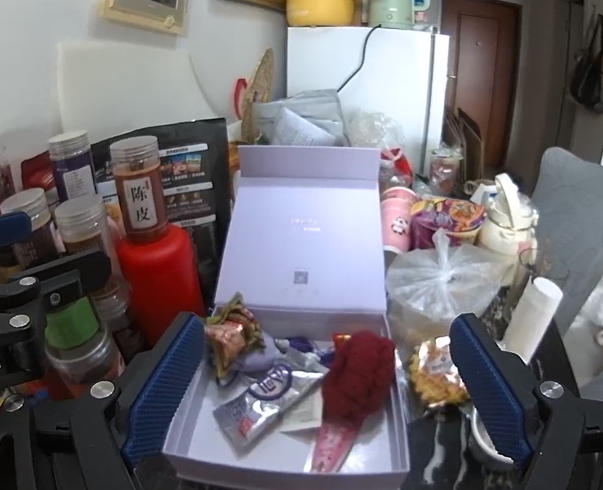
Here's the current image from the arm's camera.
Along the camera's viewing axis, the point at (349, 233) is 49.4 centimeters out.
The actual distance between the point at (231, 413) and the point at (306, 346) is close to 13.3 centimeters.
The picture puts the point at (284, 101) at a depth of 66.9 centimeters.
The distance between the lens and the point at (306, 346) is 43.4 centimeters.
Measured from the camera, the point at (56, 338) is 28.0 centimeters away.
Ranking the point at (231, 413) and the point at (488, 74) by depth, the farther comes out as the point at (488, 74).
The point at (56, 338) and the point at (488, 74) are 409.3 centimeters apart.
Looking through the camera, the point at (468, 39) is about 298.7 centimeters away.
